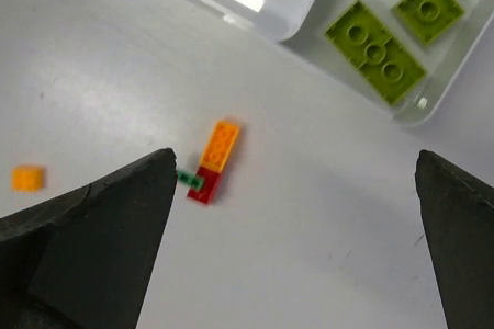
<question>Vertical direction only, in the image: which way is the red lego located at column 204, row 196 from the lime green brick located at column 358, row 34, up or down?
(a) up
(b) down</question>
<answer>b</answer>
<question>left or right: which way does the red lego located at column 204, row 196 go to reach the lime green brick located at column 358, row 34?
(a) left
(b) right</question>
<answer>b</answer>
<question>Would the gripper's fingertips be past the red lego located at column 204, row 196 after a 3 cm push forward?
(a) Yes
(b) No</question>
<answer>b</answer>
